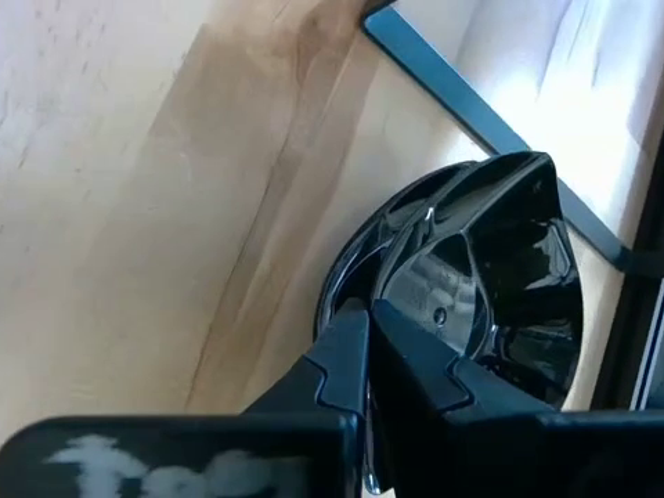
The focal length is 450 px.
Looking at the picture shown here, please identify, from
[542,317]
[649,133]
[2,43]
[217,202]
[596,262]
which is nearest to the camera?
[2,43]

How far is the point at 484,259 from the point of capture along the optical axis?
0.148 m

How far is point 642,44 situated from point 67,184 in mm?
316

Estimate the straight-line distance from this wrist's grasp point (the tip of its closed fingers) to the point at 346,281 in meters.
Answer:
0.030

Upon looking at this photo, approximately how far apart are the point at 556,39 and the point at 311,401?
8.97 inches

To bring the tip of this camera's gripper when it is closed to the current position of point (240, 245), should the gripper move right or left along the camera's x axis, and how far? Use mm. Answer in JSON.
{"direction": "left", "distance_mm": 38}

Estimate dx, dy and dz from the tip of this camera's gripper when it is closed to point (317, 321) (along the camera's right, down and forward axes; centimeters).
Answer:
(-1.6, 0.5, 3.6)

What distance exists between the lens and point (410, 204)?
0.472 ft

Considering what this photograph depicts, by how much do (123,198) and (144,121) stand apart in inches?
0.82

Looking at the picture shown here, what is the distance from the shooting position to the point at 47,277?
107mm

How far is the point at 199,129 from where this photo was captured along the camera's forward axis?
12.5 cm

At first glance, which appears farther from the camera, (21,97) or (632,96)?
(632,96)

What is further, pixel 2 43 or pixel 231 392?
pixel 231 392

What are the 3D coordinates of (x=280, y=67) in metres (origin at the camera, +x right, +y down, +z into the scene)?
(-0.016, -0.055, 0.137)

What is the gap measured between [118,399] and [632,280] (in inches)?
11.07

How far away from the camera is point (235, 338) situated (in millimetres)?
135

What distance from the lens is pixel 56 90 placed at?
0.105 metres

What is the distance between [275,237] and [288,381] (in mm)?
78

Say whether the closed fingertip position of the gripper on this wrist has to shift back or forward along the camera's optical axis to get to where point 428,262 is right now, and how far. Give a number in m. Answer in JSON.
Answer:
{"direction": "forward", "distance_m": 0.029}

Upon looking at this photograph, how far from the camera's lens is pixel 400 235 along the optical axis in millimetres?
131

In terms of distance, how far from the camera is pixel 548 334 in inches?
6.25

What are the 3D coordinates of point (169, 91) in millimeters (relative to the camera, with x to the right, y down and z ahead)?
(-43, -42, 119)

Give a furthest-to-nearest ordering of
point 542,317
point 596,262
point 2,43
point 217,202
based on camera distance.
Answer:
point 596,262 > point 542,317 > point 217,202 > point 2,43

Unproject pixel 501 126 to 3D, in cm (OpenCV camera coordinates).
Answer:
(7.4, -5.4, 19.7)

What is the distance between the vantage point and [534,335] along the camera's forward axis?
0.158m

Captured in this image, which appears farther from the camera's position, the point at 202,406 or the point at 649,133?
the point at 649,133

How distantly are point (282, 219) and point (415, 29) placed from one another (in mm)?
89
